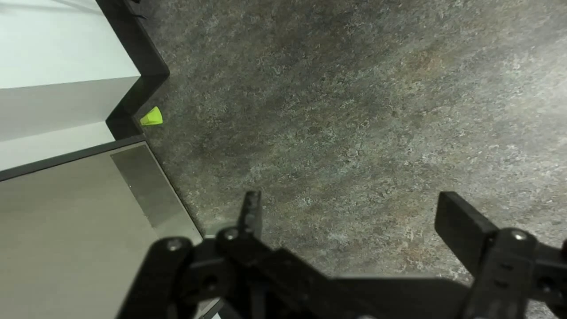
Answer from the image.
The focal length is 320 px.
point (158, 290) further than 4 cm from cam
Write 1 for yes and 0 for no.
1

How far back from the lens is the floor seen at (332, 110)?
About 126.3 cm.

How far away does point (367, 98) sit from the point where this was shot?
About 118.6 cm.

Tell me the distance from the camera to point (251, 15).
About 130.5 cm.

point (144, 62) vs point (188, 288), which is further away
Point (144, 62).

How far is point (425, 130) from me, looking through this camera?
About 112.2 cm.

